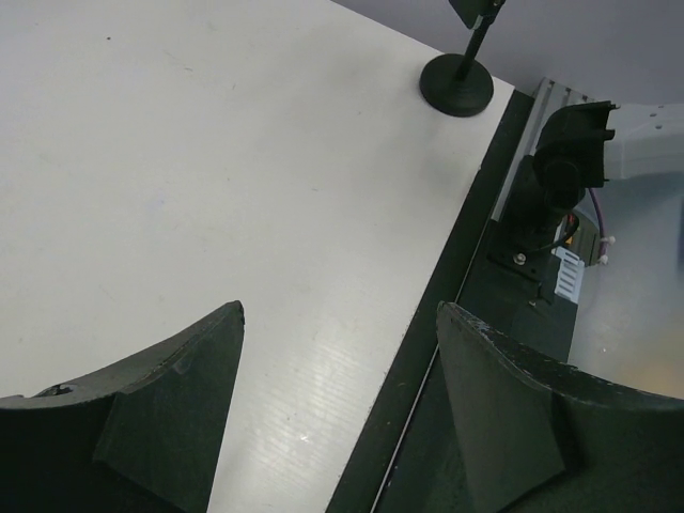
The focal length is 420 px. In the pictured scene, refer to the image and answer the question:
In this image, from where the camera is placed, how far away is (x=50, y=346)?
1.209 ft

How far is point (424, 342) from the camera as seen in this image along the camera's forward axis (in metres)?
0.436

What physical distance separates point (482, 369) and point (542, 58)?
0.734m

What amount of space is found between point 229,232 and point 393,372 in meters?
0.228

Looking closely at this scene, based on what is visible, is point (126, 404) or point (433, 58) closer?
point (126, 404)

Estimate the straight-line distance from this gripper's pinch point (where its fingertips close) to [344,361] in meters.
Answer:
0.272

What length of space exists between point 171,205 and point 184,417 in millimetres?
405

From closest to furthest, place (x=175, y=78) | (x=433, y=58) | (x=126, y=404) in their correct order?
1. (x=126, y=404)
2. (x=175, y=78)
3. (x=433, y=58)

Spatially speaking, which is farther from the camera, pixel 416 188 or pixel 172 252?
pixel 416 188

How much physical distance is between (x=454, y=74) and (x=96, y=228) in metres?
0.522

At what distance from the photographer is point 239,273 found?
0.435 metres

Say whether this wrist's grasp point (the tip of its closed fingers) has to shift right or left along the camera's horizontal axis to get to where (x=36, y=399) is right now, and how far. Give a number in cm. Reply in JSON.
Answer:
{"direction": "left", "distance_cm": 4.9}

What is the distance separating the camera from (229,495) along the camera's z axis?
33.9 centimetres

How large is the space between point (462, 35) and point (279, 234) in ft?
1.643

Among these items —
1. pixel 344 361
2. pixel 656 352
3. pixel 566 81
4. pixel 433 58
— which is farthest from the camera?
pixel 566 81

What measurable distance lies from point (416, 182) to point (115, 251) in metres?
0.356

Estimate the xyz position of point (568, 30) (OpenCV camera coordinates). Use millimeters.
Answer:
(340, -353, 630)

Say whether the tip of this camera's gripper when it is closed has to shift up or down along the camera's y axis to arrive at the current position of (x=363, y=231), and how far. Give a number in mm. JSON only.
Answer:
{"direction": "up", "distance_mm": 54}

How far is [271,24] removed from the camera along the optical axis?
643 mm

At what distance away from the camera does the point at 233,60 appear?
589mm

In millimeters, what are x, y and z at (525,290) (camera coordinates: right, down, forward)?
(208, 31, 481)

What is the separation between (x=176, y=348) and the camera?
0.099 meters

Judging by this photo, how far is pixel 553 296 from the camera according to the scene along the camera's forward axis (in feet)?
1.581

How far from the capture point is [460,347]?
0.123 meters

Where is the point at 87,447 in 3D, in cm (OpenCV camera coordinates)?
(-3.8, 2.7, 6.1)

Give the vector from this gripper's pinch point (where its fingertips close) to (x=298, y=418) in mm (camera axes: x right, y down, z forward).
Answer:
(-39, 123, 228)
